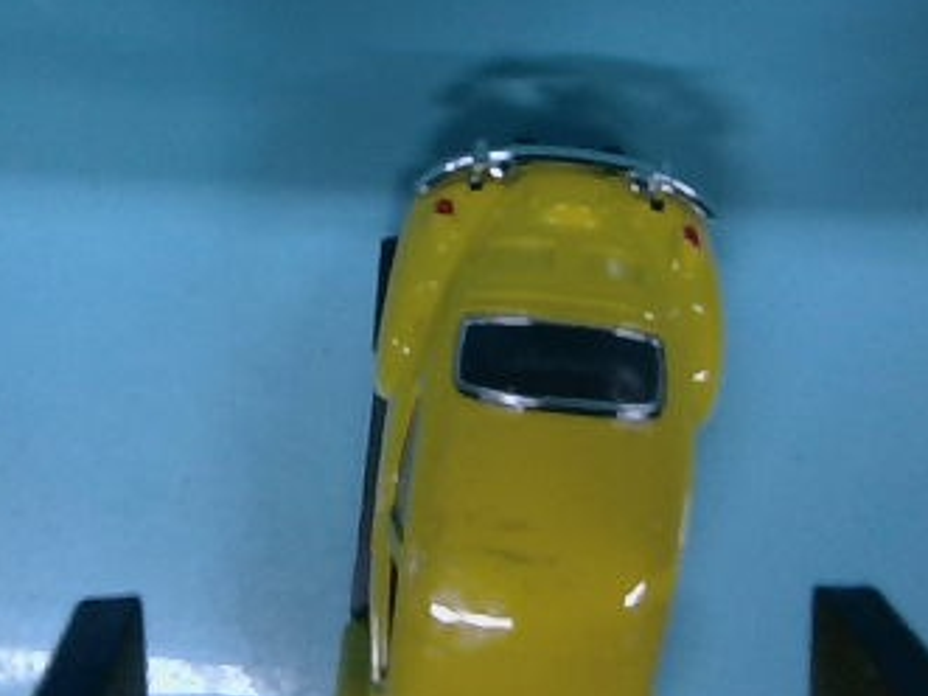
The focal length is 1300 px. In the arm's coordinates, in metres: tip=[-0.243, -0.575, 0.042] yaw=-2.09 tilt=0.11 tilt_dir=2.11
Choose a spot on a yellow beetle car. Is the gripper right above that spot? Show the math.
Yellow beetle car: pixel (548, 287)
Spot straight below the gripper: (472, 621)
Gap right in the picture ~ 0.010 m
Gap up in the picture ~ 0.041 m
Picture right, in the arm's axes = (cos(yaw), sin(yaw)) = (cos(-2.09), sin(-2.09)) = (-0.496, -0.868)
Picture up, in the arm's axes = (-sin(yaw), cos(yaw)) = (0.868, -0.496)
Move = gap right * picture right + gap up * picture up = 0.010 * (-0.496, -0.868) + 0.041 * (0.868, -0.496) = (0.031, -0.029) m
Target = tip + move = (-0.243, -0.575) + (0.031, -0.029) = (-0.212, -0.604) m
Length of the move = sqrt(0.031**2 + (-0.029)**2) = 0.042 m
Lined up (within 0.02 m)? 0.042 >= 0.02, so no
